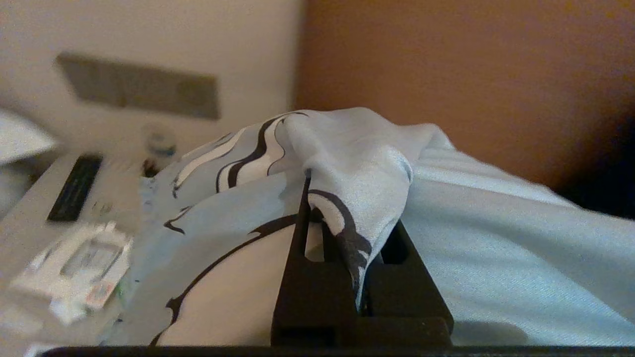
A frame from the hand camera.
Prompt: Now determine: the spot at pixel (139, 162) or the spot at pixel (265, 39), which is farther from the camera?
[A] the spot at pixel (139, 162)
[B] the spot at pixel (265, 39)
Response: A

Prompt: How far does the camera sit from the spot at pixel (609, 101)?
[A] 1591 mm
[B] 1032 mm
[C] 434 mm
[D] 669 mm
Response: C

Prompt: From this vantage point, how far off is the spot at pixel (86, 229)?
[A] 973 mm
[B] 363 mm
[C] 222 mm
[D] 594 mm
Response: D

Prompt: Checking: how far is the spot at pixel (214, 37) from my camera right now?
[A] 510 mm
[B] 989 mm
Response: A

